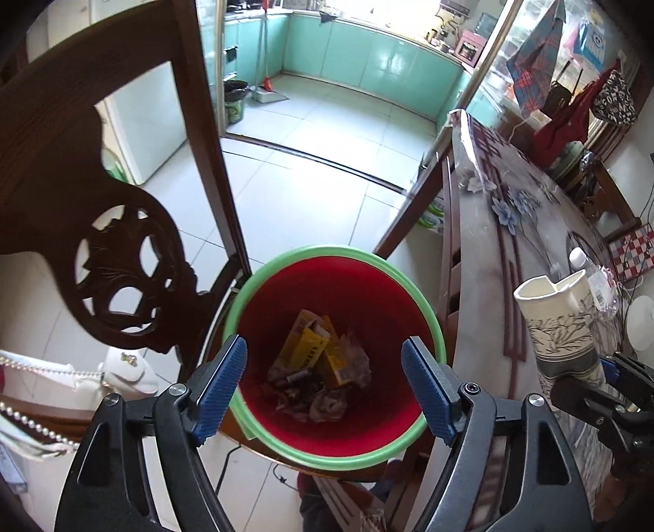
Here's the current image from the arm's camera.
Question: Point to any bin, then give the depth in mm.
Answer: <332, 426>, 327 mm

